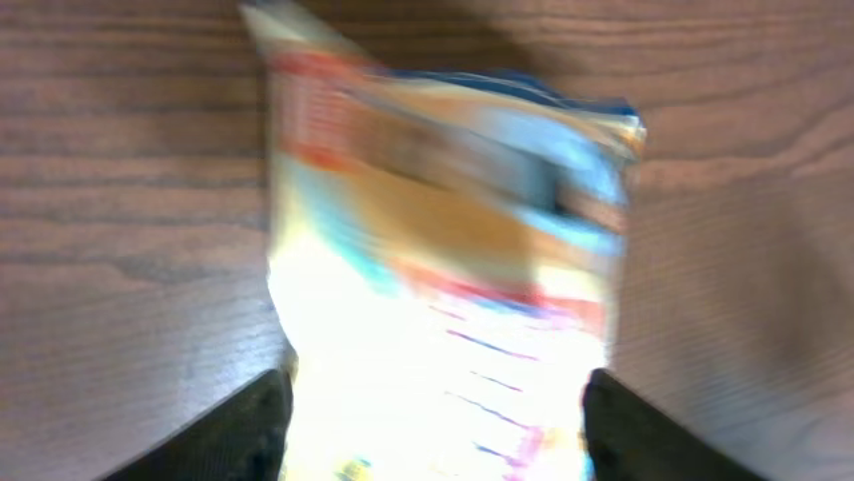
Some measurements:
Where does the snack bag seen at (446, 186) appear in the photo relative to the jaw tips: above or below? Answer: Above.
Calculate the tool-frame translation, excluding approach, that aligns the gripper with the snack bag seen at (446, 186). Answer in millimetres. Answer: 5 millimetres right, 29 millimetres up.
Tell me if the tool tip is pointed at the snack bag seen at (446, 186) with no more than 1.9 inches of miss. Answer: yep
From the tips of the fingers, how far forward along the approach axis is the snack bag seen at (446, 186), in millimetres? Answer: 56 millimetres.
